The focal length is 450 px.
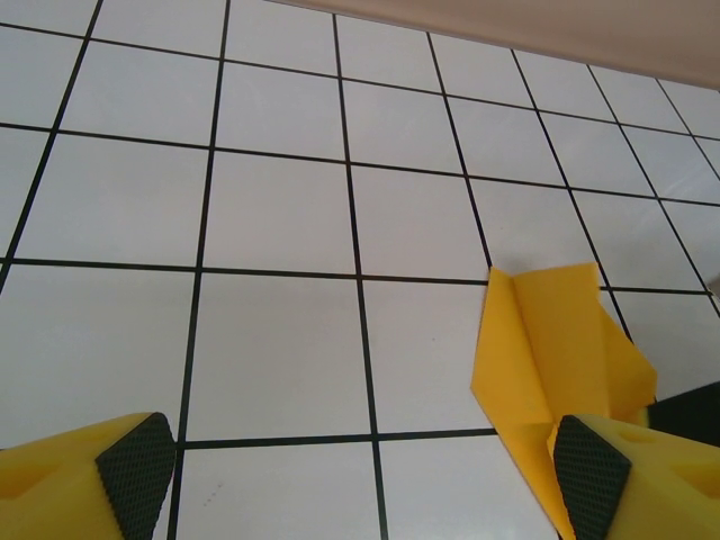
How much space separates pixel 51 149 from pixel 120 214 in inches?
2.70

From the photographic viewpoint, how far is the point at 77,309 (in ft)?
0.780

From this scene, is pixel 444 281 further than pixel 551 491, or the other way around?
pixel 444 281

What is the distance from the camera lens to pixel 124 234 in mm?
266

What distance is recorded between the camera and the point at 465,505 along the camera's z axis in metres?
0.236

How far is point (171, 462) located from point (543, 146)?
41.3cm

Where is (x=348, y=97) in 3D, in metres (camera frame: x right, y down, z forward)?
(-0.008, -0.150, 0.379)

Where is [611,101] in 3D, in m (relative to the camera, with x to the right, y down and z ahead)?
(0.278, -0.187, 0.483)

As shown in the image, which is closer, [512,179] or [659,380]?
[659,380]

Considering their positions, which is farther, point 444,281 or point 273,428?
point 444,281

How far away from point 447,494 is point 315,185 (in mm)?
216

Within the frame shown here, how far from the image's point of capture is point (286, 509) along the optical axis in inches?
8.46

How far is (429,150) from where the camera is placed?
0.370 m

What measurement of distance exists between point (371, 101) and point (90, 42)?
22.4 cm

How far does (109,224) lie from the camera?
26.7 cm

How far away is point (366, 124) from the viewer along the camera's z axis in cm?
36.7

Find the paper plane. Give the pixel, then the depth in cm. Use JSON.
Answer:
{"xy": [552, 342], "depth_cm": 27.9}

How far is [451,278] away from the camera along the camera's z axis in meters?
0.309
